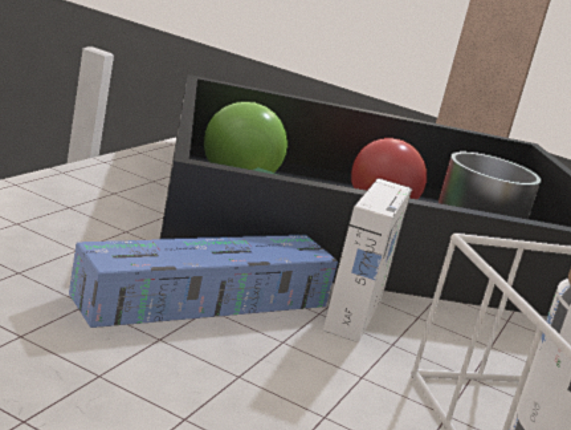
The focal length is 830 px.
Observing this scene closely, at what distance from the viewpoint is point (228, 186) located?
0.611 metres

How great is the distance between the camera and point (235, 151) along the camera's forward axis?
767 mm

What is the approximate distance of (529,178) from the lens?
712 millimetres

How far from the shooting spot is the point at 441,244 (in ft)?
2.104

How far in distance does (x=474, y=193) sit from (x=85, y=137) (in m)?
1.432

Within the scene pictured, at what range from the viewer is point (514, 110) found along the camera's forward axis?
2.525m

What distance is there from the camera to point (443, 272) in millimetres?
509

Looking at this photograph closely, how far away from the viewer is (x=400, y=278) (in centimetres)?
64.9

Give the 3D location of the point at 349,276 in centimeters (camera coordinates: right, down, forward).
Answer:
(4.2, 4.1, 55.1)

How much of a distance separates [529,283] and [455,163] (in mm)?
114

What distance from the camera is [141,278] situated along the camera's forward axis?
20.20 inches

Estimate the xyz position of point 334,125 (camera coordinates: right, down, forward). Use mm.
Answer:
(53, -97, 901)

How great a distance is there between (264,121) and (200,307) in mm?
272

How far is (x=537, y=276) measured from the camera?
2.159ft

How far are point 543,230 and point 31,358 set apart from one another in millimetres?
390

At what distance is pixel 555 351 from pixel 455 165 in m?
0.290

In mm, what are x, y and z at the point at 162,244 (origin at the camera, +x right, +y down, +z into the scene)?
(-81, 19, 553)
